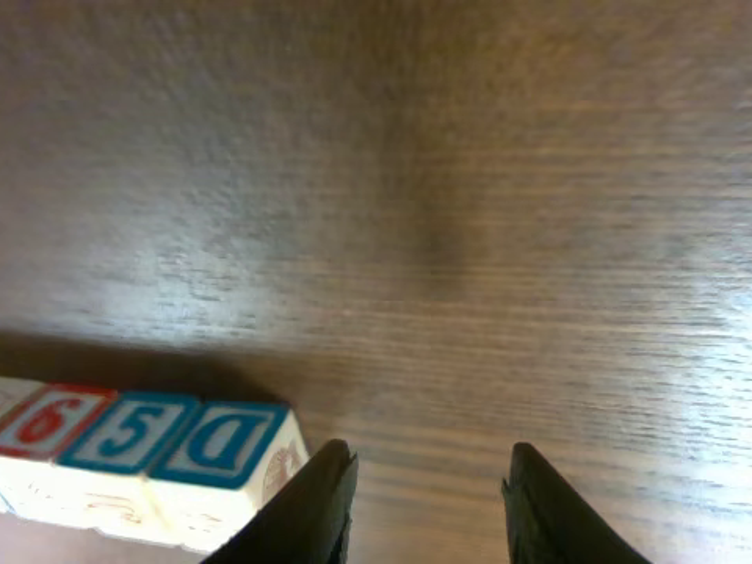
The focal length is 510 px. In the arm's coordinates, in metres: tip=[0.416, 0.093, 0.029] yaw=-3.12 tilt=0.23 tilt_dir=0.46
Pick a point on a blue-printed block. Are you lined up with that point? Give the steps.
Blue-printed block: pixel (105, 461)
Going straight down, the gripper lands at: (455, 356)
Error right in the picture ≈ -0.090 m
Error up in the picture ≈ -0.031 m
Picture right, in the arm's axes = (cos(yaw), sin(yaw)) = (cos(-3.12), sin(-3.12)) = (-1.000, -0.022)
Picture up, in the arm's axes = (-sin(yaw), cos(yaw)) = (0.022, -1.000)
Move = error right * picture right + error up * picture up = -0.090 * (-1.000, -0.022) + (-0.031) * (0.022, -1.000) = (0.089, 0.033) m
New position = tip + move = (0.416, 0.093) + (0.089, 0.033) = (0.505, 0.126) m
Length of the move = sqrt(0.089^2 + 0.033^2) = 0.095 m
Lined up (within 0.02 m)? 0.095 >= 0.02, so no
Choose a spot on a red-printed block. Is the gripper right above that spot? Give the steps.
Red-printed block: pixel (14, 448)
Going straight down, the gripper lands at: (455, 356)
Error right in the picture ≈ -0.120 m
Error up in the picture ≈ -0.033 m
Picture right, in the arm's axes = (cos(yaw), sin(yaw)) = (cos(-3.12), sin(-3.12)) = (-1.000, -0.022)
Picture up, in the arm's axes = (-sin(yaw), cos(yaw)) = (0.022, -1.000)
Move = error right * picture right + error up * picture up = -0.120 * (-1.000, -0.022) + (-0.033) * (0.022, -1.000) = (0.119, 0.036) m
New position = tip + move = (0.416, 0.093) + (0.119, 0.036) = (0.535, 0.129) m
Length of the move = sqrt(0.119^2 + 0.036^2) = 0.124 m
Lined up (within 0.02 m)? 0.124 >= 0.02, so no
